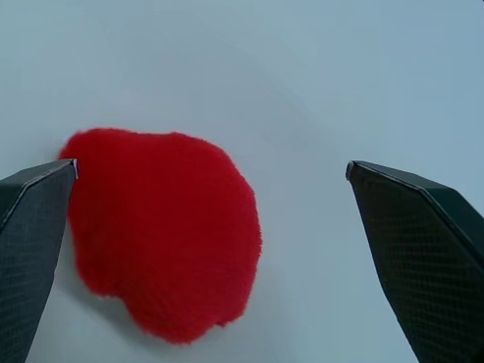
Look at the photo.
Let's figure out how wide the red plush toy at (163, 230) is. 58 millimetres
